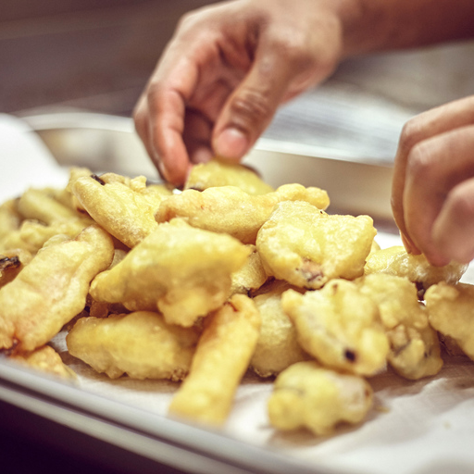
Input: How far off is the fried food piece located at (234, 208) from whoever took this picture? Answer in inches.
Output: Approximately 15.5 inches.
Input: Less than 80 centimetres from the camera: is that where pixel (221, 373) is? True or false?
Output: True.
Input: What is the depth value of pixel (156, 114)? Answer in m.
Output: Approximately 0.544 metres.
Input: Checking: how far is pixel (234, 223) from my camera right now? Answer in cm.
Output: Approximately 39.2 centimetres.
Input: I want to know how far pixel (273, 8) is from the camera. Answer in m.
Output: Approximately 0.558 metres.
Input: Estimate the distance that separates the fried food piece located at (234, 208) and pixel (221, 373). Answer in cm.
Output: Approximately 9.1 centimetres.
